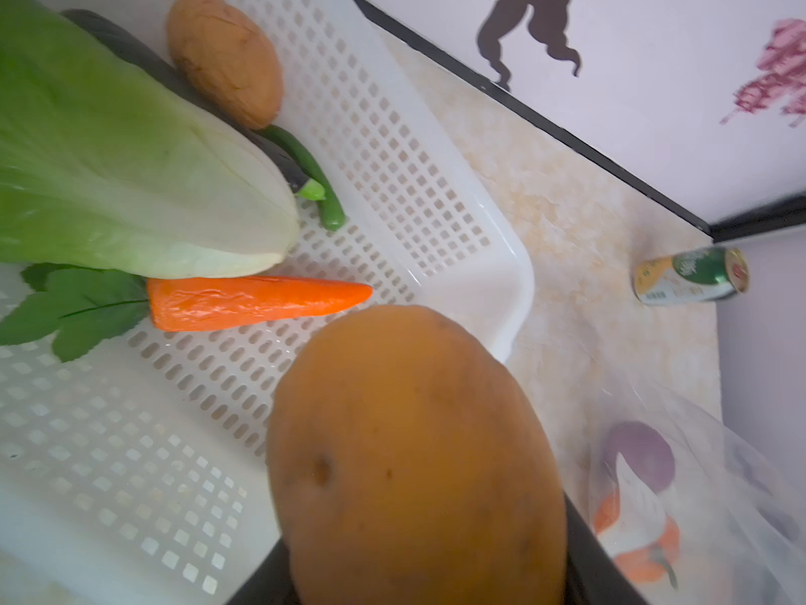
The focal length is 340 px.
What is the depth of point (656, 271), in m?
0.47
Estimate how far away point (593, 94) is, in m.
0.45
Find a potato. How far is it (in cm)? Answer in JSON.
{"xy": [223, 54], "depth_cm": 21.5}
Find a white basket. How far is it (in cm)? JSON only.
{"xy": [106, 469], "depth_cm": 15.8}
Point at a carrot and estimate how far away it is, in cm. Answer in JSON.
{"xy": [193, 305], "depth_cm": 20.8}
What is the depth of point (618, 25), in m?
0.37
